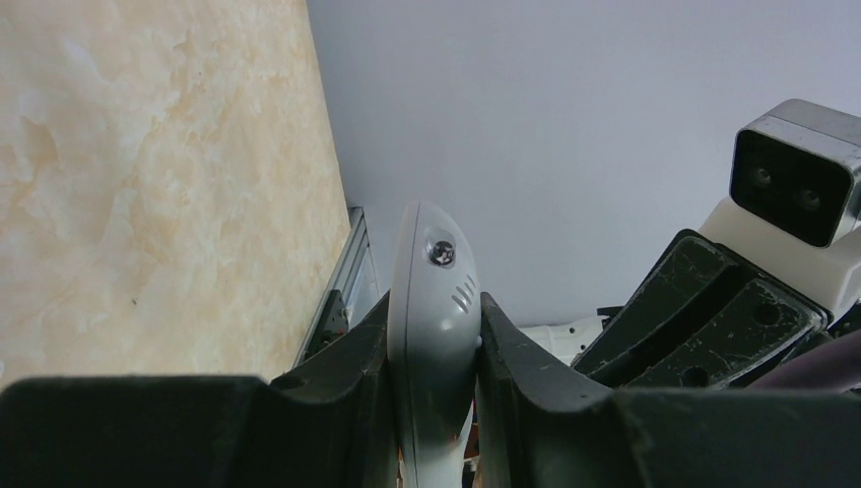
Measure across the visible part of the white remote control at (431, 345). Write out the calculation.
Physical span ≈ 2.2 cm
Opposite edges: (387, 345), (480, 345)
Span in pixels = 480 - 387 = 93 px
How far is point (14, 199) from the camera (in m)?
0.180
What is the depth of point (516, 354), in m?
0.092
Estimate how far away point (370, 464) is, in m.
0.067
